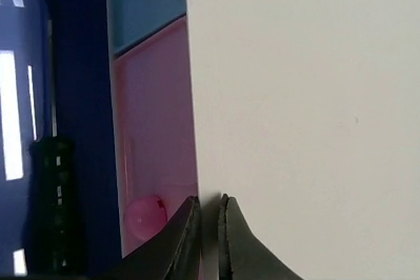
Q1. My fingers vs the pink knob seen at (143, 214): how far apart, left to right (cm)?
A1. The arm's lateral step to align the jaws with the pink knob seen at (143, 214) is 2.5 cm to the left.

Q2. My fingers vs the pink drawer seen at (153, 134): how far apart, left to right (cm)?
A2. The arm's lateral step to align the jaws with the pink drawer seen at (153, 134) is 2.2 cm to the left.

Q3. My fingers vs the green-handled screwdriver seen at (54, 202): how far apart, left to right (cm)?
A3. The arm's lateral step to align the jaws with the green-handled screwdriver seen at (54, 202) is 9.7 cm to the left.

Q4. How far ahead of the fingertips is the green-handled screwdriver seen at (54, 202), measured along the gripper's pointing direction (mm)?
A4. For the fingertips to be even with the green-handled screwdriver seen at (54, 202), the arm must advance 52 mm.

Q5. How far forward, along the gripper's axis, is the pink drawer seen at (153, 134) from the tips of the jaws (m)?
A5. In the pointing direction, the distance still to close between the jaws and the pink drawer seen at (153, 134) is 0.026 m.

